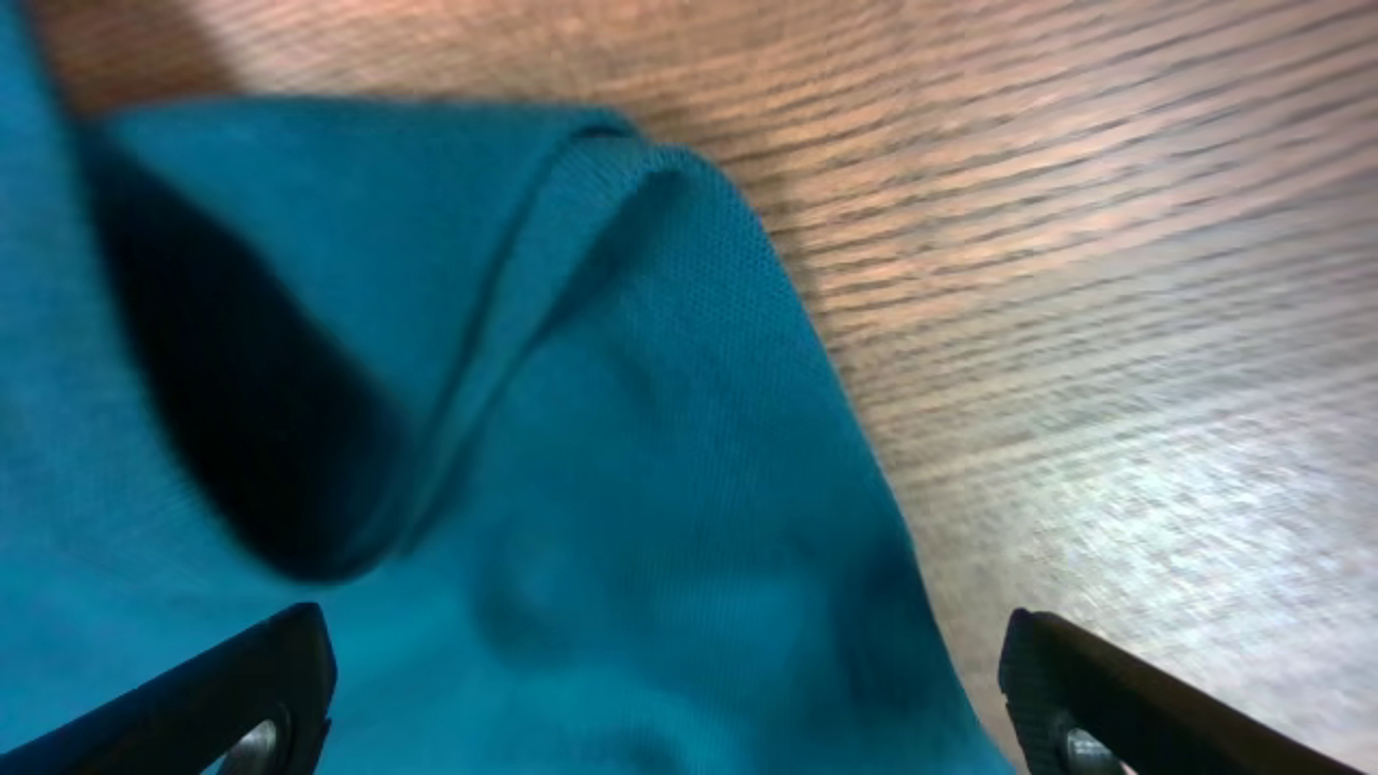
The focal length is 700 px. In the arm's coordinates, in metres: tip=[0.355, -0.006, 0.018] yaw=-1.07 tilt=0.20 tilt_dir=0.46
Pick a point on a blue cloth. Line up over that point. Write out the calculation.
Blue cloth: pixel (558, 496)
Going straight down, the gripper lands at: (681, 542)
Gap right in the image ≈ -0.022 m
Gap up in the image ≈ 0.008 m
Image right, in the arm's axes = (cos(yaw), sin(yaw)) = (cos(-1.07), sin(-1.07)) = (0.480, -0.877)
Image up, in the arm's axes = (-sin(yaw), cos(yaw)) = (0.877, 0.480)
Move = gap right · image right + gap up · image up = -0.022 · (0.480, -0.877) + 0.008 · (0.877, 0.480) = (-0.004, 0.023) m
New position = tip + move = (0.355, -0.006) + (-0.004, 0.023) = (0.351, 0.017) m
Length of the move = √((-0.004)² + 0.023²) = 0.023 m
Lined up to begin with (within 0.02 m)? 0.023 ≥ 0.02, so no
